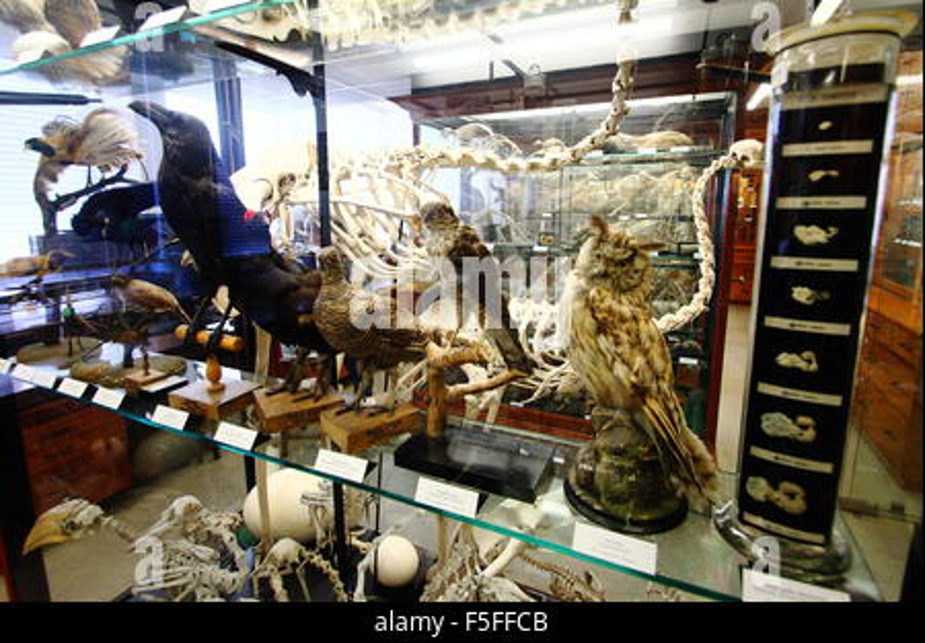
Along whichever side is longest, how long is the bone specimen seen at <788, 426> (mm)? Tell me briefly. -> 47 millimeters or so.
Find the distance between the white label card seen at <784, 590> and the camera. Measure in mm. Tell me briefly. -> 462 millimeters.
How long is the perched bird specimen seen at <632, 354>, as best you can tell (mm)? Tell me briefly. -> I make the perched bird specimen seen at <632, 354> about 301 millimeters.
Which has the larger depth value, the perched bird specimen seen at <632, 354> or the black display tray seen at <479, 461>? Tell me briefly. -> The black display tray, by depth.
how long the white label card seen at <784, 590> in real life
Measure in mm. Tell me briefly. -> My estimate is 92 millimeters.
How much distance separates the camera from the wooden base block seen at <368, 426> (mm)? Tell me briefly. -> It's 691 millimeters away.
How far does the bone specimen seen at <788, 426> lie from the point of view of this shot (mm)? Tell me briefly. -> I'd estimate 475 millimeters.
